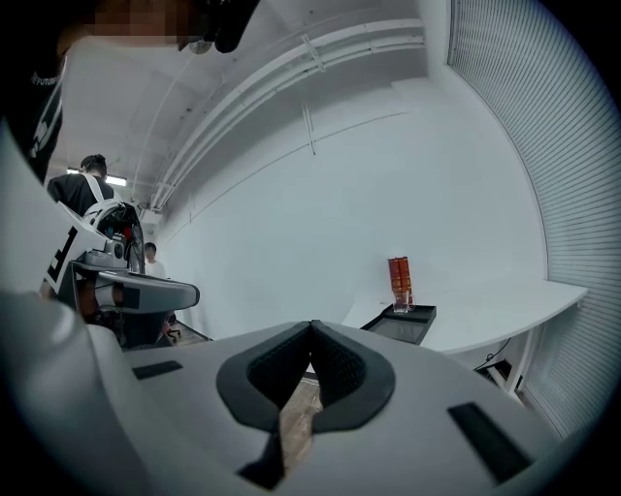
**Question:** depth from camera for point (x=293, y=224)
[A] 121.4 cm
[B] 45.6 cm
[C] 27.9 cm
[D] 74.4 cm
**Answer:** [A]

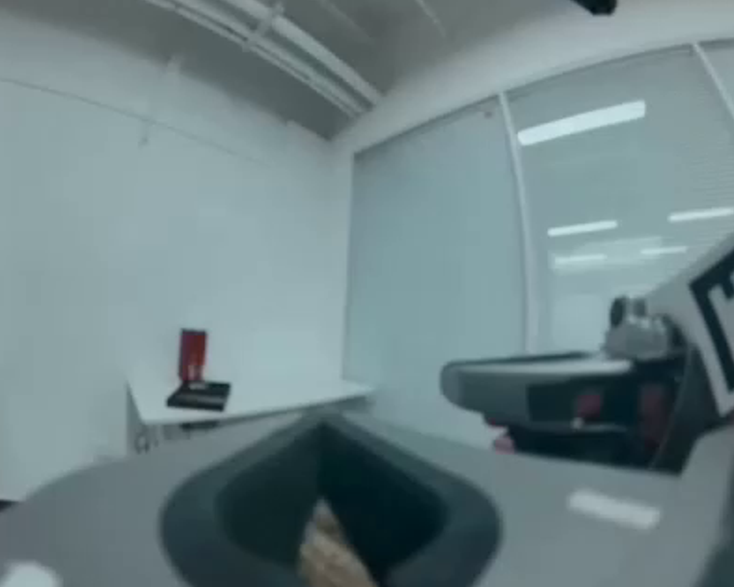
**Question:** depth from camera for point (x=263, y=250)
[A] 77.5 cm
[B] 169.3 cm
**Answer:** [B]

